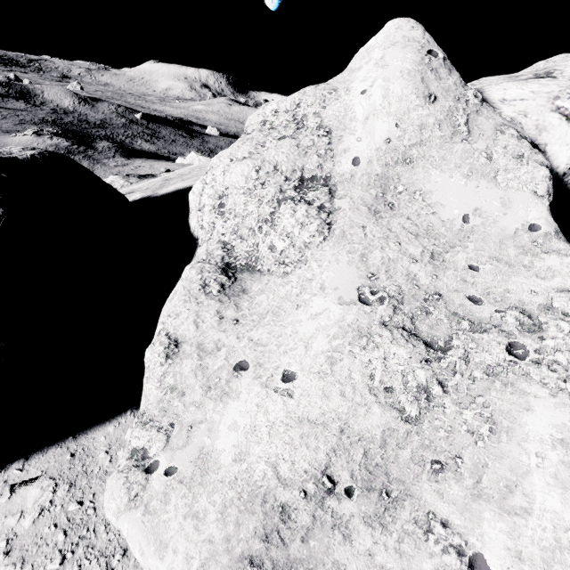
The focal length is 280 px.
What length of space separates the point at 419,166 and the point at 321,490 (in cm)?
224

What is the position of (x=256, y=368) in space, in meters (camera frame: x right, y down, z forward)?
(-0.17, 0.50, 1.71)

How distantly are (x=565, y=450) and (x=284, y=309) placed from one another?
1.49m

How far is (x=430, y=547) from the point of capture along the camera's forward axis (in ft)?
3.84

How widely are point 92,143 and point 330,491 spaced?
62092 millimetres

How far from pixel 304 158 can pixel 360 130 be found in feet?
1.58

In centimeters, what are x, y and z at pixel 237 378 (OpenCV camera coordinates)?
(-29, 56, 171)

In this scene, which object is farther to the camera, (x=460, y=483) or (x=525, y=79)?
(x=525, y=79)

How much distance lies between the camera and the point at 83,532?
1641 mm

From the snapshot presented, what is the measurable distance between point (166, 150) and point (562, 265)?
276 ft

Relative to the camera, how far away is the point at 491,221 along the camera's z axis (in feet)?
6.72

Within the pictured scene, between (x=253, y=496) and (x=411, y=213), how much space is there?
206 cm

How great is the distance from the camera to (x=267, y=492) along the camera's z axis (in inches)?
50.4

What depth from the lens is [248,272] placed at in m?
2.28

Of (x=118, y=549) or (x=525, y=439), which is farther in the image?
(x=118, y=549)

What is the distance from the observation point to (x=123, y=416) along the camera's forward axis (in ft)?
7.64

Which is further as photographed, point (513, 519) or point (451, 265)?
point (451, 265)

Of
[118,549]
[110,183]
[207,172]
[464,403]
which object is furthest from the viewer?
[110,183]

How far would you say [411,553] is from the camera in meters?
1.17

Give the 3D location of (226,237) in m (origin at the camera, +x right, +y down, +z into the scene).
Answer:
(-0.50, -0.41, 2.43)

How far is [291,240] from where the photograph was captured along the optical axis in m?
2.19

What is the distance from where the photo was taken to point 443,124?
7.16 ft

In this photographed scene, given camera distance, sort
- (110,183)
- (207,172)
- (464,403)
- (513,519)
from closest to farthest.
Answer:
(513,519) → (464,403) → (207,172) → (110,183)
